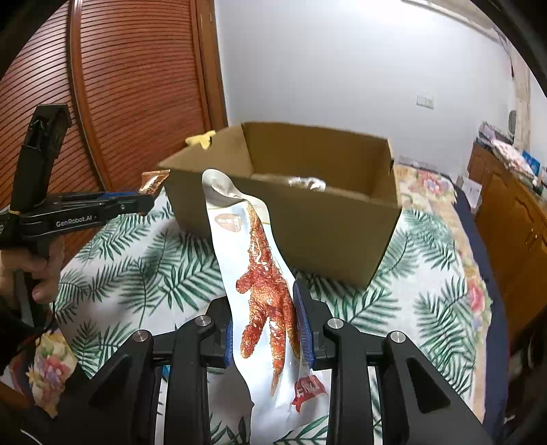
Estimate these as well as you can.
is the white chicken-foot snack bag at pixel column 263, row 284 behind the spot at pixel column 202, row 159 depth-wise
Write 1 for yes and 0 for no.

0

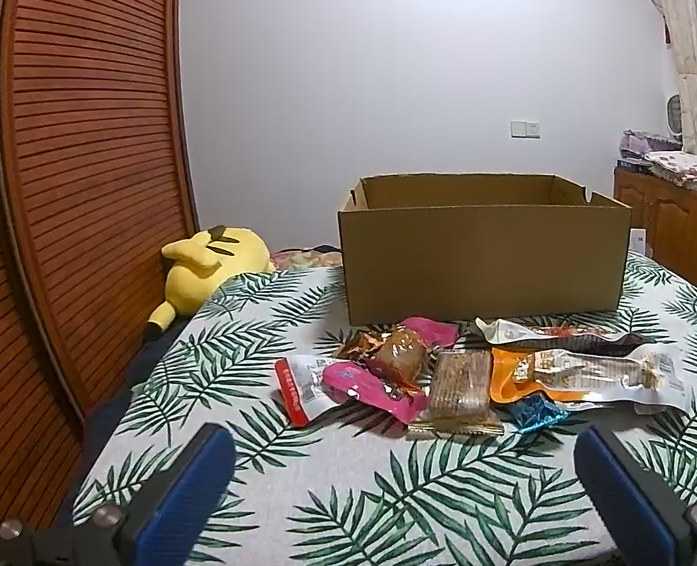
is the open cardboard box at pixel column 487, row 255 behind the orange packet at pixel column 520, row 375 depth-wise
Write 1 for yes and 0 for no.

1

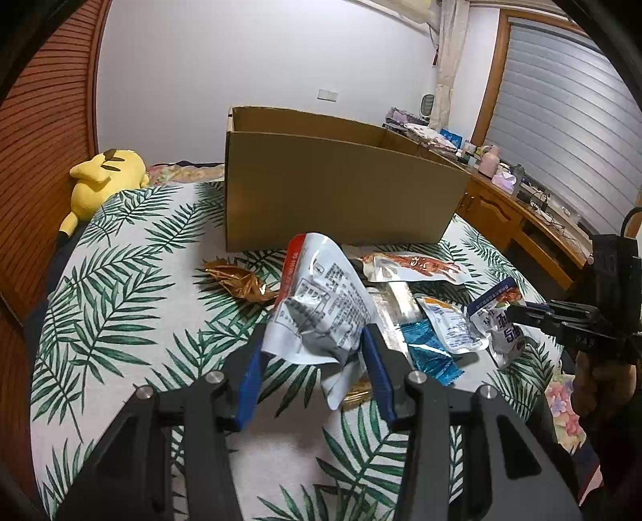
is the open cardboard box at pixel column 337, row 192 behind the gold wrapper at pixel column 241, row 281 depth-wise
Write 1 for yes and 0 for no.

1

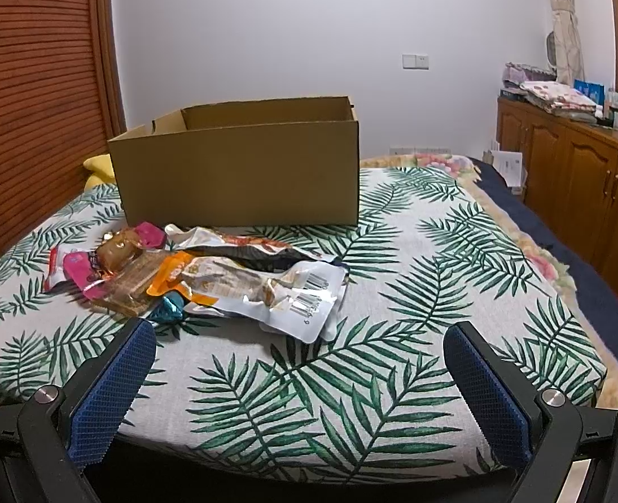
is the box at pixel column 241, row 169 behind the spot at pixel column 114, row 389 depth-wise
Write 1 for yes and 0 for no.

1

